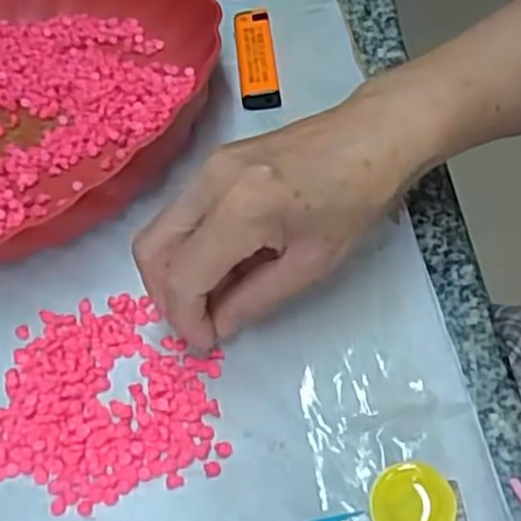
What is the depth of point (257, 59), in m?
0.456
